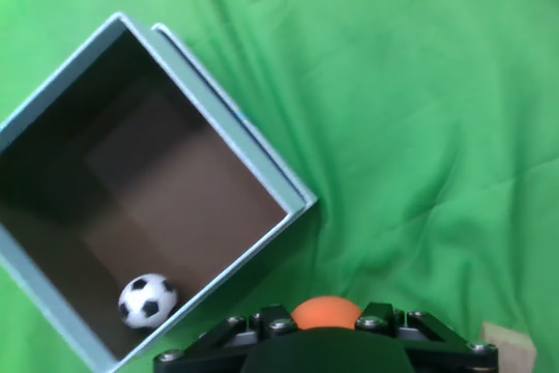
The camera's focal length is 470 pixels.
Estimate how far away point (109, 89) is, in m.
0.311
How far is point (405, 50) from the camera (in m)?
0.318
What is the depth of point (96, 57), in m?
0.269
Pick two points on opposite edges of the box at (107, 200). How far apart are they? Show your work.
True size ≈ 16.1 cm
Edge pixels: (17, 280), (227, 96)
Apparent size = √((227 - 17)² + (280 - 96)²) = 279 px
